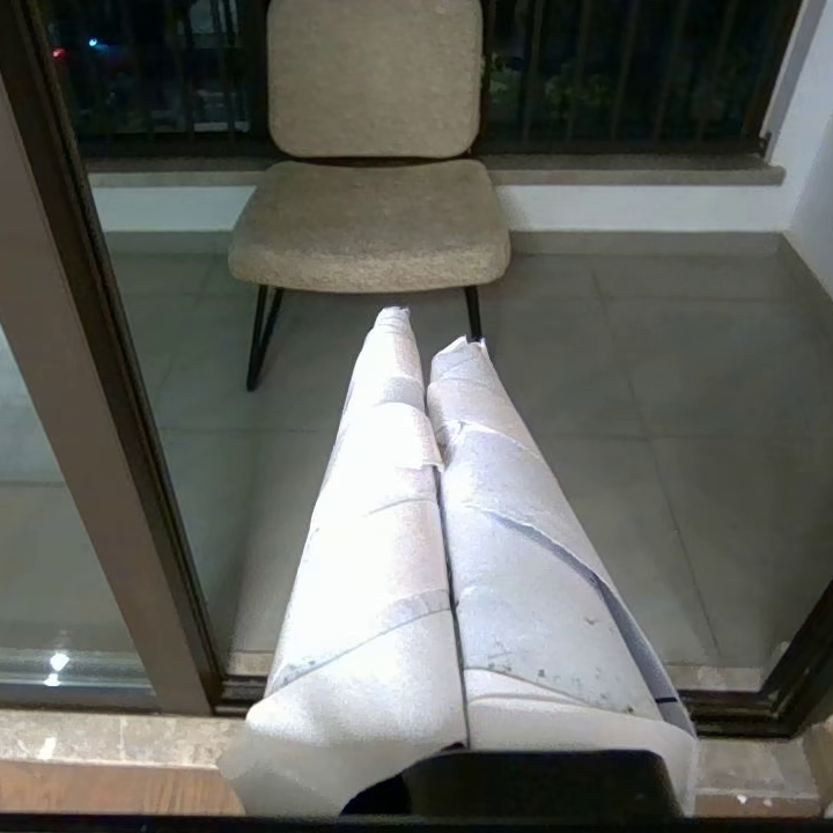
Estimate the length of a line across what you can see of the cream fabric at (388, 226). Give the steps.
Physical size ≈ 62.6 cm
Edges: (235, 228), (505, 226)
Size in the image = √((505 − 235)² + (228 − 226)²) = 270 px
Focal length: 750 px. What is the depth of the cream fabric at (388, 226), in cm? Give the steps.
Depth = focal length × physical size / size in the image = 750 × 62.6 / 270 = 173.9 cm
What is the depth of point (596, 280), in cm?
219.2
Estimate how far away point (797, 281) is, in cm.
214.3
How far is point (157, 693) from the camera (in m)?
1.240
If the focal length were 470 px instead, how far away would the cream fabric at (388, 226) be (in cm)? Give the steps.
Depth = focal length × physical size / size in the image = 470 × 62.6 / 270 = 109.0 cm
